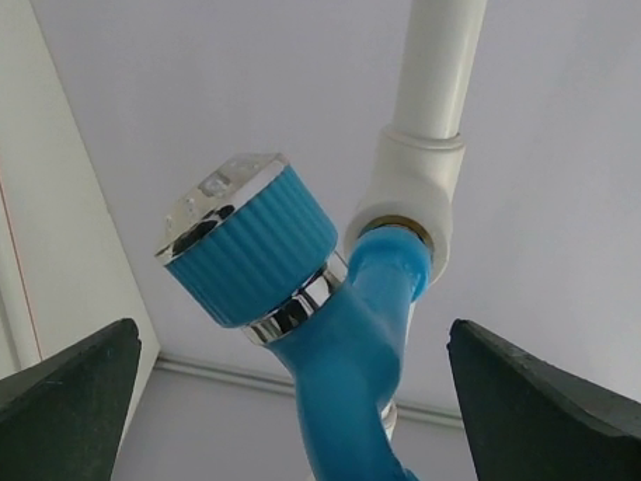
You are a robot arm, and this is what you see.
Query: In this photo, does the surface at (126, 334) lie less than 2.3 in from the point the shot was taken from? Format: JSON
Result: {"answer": false}
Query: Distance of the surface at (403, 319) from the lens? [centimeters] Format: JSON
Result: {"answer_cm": 15.9}
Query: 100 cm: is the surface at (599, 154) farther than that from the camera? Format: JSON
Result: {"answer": false}
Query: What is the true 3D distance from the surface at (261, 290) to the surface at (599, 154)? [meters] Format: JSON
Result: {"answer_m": 0.542}
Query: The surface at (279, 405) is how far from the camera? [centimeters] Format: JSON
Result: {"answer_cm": 107.0}
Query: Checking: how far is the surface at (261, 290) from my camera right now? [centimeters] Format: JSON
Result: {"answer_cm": 11.6}
